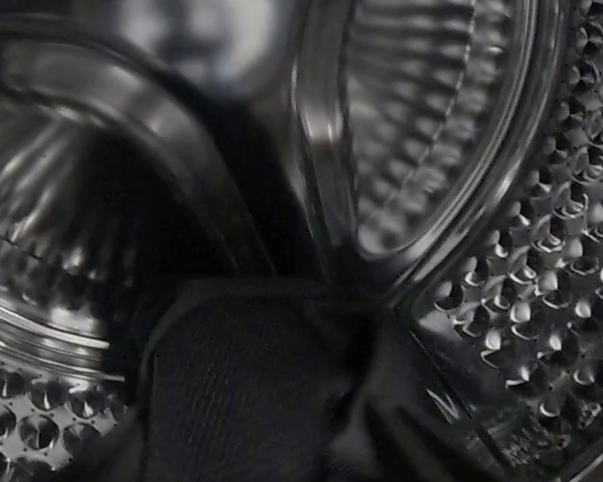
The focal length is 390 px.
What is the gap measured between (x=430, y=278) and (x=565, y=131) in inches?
6.02

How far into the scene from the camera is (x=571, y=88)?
0.807ft

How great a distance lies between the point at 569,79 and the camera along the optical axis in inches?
9.66

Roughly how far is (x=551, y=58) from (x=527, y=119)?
0.166ft

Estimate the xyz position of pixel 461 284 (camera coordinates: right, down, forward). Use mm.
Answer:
(123, 34, 293)

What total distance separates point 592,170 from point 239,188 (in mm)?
241

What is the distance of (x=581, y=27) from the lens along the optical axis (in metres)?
0.22

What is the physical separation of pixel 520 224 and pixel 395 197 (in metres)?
0.10

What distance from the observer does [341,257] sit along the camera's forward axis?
0.27 metres

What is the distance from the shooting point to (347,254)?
272mm

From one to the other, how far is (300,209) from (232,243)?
0.145 ft

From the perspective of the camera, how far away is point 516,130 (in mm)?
283

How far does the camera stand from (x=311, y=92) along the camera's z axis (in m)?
0.19

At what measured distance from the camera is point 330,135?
0.678ft

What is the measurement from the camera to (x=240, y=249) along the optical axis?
0.23 meters

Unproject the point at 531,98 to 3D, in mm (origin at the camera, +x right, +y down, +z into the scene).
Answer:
(182, -106, 271)

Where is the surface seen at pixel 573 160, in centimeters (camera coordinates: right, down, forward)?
(19.8, -5.3, 25.0)
